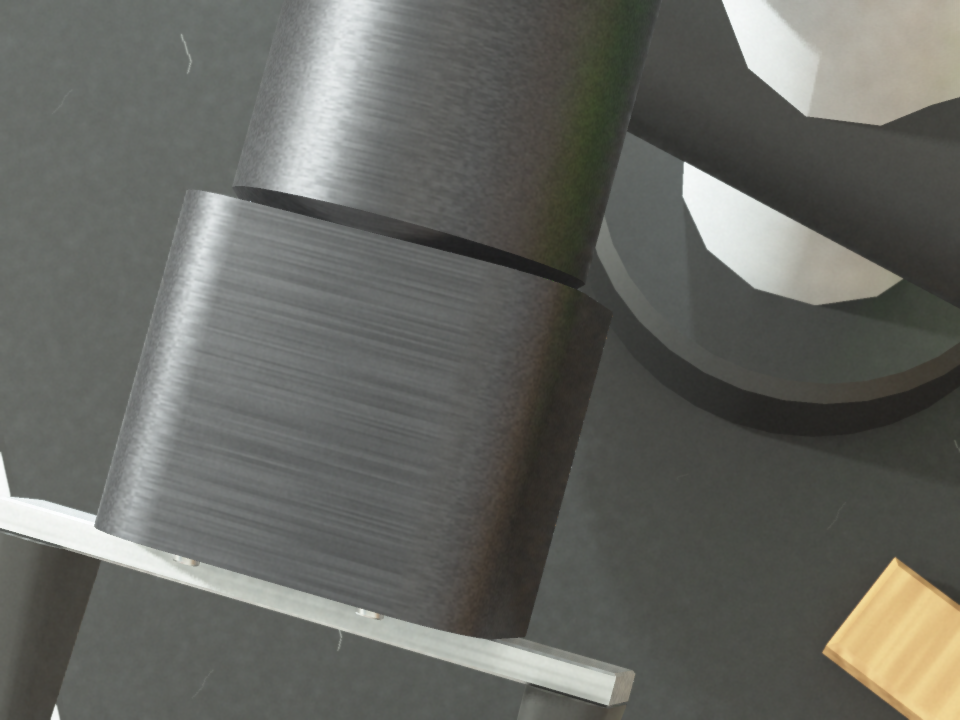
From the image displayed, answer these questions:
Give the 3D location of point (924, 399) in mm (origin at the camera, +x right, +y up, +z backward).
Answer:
(116, -10, -680)

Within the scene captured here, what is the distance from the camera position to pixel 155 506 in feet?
1.445

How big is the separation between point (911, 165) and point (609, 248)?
0.425 ft

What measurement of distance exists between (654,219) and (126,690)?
0.183m

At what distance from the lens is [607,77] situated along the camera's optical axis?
17.64 inches

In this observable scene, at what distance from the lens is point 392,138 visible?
0.434 m

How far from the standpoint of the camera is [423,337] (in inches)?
17.05

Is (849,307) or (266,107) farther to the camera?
(849,307)

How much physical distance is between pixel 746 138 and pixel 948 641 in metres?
0.159

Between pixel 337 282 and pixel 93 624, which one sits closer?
pixel 337 282

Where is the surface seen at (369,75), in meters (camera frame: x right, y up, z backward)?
(-0.019, 0.048, -0.437)

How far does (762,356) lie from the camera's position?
26.07 inches

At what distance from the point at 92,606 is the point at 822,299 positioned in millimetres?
205

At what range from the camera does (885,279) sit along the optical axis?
0.658 meters

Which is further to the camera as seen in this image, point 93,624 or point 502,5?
point 93,624

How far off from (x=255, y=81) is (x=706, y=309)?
0.150 metres

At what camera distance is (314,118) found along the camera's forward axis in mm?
441

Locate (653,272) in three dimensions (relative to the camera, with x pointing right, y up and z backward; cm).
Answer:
(4.5, 2.3, -67.0)

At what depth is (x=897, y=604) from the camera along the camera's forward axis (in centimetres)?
66.4

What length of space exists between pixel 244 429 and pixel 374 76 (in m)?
0.063

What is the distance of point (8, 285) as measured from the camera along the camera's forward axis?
0.706m
